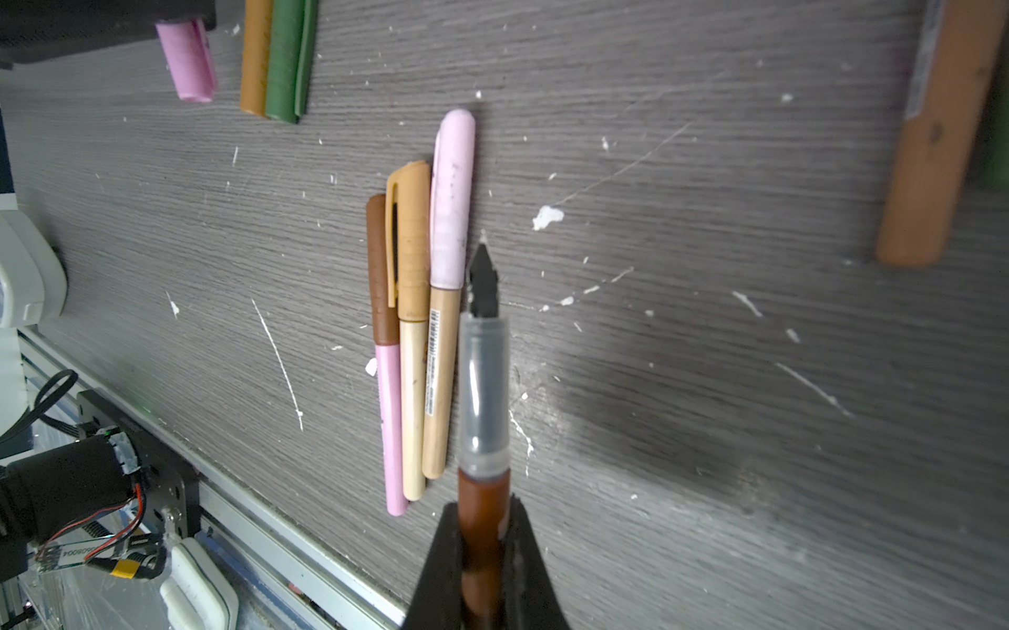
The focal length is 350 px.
[INFO] the pink cap located at (457,134) width, estimated: 14 millimetres
[INFO] Euclidean the tan-barrelled pen located at (408,189)–the pink cap located at (457,134): 26 millimetres
[INFO] the tan-barrelled pen located at (408,189) depth value: 133 millimetres
